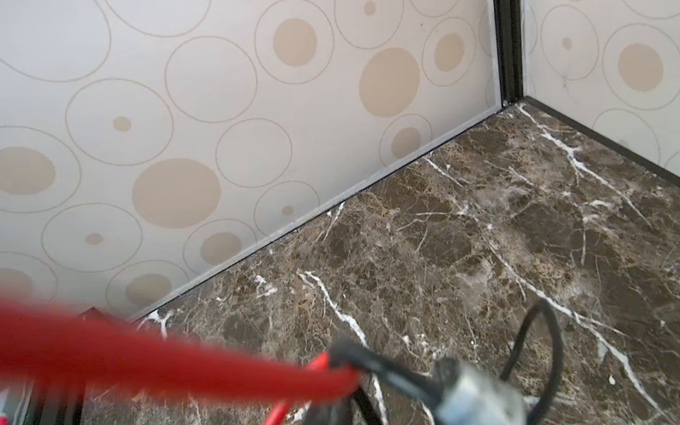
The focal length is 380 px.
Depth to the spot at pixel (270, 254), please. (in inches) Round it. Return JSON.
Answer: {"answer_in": 22}
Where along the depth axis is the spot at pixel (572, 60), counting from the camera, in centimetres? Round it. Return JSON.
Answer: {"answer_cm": 49}
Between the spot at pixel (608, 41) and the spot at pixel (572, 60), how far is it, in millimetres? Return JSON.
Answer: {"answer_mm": 67}
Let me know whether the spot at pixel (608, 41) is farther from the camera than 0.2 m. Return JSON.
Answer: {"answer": true}
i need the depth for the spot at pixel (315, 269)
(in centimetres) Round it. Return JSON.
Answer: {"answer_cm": 51}
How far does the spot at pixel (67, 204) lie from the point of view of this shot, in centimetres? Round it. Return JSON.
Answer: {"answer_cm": 52}
